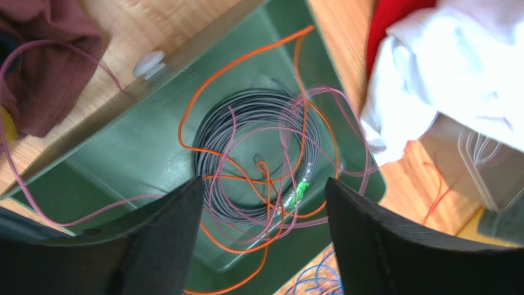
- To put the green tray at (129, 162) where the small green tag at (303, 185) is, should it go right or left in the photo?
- Right.
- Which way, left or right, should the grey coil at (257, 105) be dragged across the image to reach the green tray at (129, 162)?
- Left.
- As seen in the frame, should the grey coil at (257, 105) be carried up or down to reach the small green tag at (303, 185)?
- Down.
